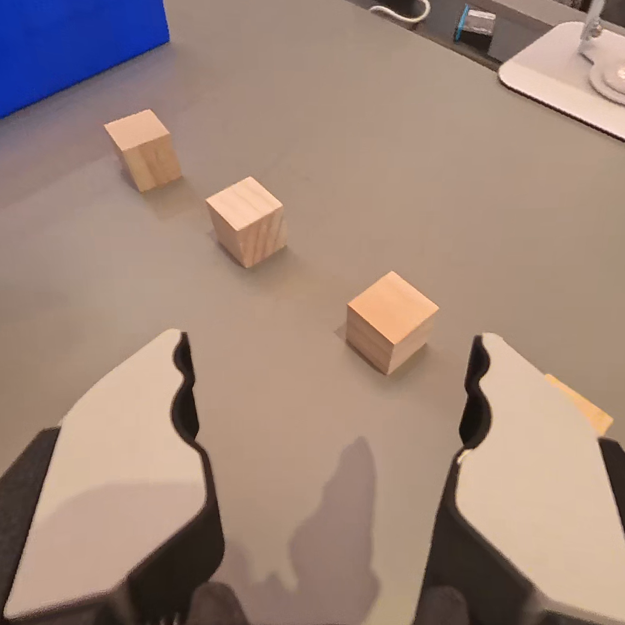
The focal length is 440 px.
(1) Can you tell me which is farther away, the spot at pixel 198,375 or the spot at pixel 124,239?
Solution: the spot at pixel 124,239
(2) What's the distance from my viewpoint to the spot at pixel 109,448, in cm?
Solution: 8.1 centimetres
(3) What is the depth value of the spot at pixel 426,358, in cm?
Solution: 28.2 centimetres
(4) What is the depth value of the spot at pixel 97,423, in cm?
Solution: 8.8 centimetres
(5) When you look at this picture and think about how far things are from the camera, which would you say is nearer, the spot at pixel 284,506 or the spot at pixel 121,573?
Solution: the spot at pixel 121,573
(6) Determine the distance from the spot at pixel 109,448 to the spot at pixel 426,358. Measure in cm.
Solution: 23.1 centimetres
